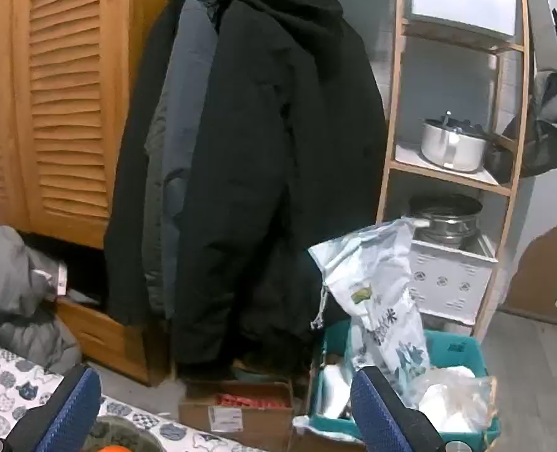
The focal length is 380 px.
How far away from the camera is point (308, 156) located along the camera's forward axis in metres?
0.659

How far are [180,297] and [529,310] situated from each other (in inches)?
65.66

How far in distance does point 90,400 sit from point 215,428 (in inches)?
32.27

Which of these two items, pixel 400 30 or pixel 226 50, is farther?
pixel 400 30

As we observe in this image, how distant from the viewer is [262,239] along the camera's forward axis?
666mm

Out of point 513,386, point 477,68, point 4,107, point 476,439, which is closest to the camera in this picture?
point 476,439

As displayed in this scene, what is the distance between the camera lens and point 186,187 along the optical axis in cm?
65.1

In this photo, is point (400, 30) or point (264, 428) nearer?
point (400, 30)

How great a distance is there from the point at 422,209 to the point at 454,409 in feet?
1.618

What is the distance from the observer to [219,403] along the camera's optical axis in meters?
0.875

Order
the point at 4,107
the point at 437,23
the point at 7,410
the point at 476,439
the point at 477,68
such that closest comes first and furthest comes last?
the point at 7,410, the point at 476,439, the point at 437,23, the point at 4,107, the point at 477,68

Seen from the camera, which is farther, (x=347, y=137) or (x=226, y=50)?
(x=347, y=137)

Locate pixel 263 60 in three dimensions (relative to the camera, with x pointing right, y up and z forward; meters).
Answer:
(-0.018, 0.283, 0.616)

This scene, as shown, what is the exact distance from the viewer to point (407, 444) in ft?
0.259

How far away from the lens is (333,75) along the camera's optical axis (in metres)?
0.797

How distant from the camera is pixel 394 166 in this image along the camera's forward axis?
2.579 feet

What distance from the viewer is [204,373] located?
94.5 cm

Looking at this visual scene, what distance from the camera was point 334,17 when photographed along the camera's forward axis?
687 mm

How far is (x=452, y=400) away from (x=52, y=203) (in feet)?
3.325

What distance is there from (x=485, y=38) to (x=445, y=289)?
56.1 cm

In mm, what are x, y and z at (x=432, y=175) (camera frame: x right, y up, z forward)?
(327, 113, 766)

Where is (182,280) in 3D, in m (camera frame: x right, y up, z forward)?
(-0.169, -0.096, 0.662)

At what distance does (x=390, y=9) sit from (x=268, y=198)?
720 millimetres
